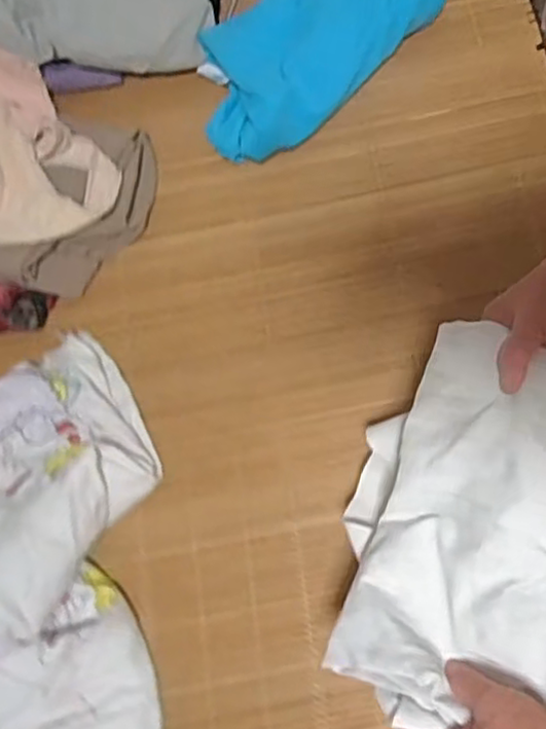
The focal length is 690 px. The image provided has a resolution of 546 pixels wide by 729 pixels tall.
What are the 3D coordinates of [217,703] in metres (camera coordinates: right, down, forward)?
(-0.044, 0.303, 0.660)

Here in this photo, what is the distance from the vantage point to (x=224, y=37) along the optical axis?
765 millimetres

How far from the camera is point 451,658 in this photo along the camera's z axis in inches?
19.78

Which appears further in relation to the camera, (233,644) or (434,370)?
(233,644)

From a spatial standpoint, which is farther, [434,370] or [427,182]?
[427,182]

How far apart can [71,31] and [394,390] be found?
20.22 inches

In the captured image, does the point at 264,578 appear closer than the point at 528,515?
No

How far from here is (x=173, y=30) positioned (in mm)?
771

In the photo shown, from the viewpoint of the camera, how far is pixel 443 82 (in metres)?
0.730

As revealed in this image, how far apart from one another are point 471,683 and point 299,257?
17.30 inches

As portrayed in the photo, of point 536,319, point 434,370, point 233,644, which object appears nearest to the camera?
point 536,319

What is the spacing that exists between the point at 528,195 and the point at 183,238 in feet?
1.245

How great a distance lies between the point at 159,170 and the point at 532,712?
0.643 m

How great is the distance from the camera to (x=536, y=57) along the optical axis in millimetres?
730

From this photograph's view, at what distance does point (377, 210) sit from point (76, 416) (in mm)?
373

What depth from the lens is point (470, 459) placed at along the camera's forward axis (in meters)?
0.511

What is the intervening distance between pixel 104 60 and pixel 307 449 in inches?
19.20

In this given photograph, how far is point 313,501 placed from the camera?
2.232 feet

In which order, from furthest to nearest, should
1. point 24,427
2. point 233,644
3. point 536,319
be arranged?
point 24,427
point 233,644
point 536,319

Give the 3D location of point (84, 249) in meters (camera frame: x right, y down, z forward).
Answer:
(-0.190, -0.124, 0.754)

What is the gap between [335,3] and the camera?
2.448 feet

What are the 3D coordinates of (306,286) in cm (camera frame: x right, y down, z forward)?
(4.0, -8.5, 73.0)

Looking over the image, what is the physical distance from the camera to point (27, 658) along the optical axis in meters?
0.643
